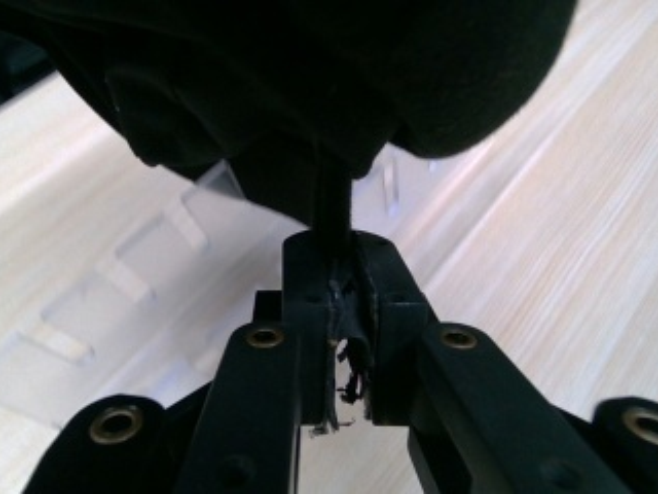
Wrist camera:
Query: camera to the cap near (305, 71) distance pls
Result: 6.4 centimetres
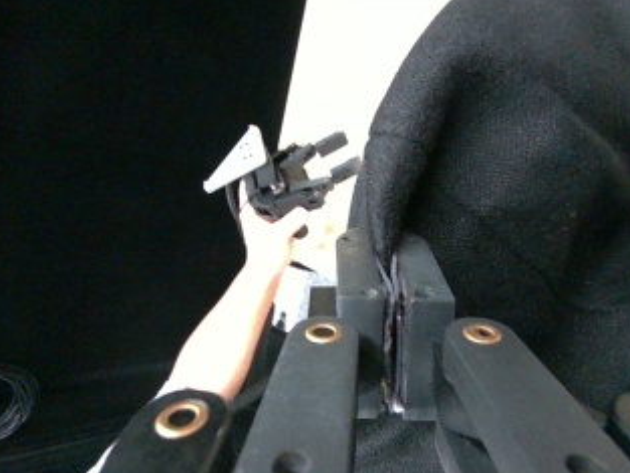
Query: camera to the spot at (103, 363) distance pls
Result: 146.9 centimetres
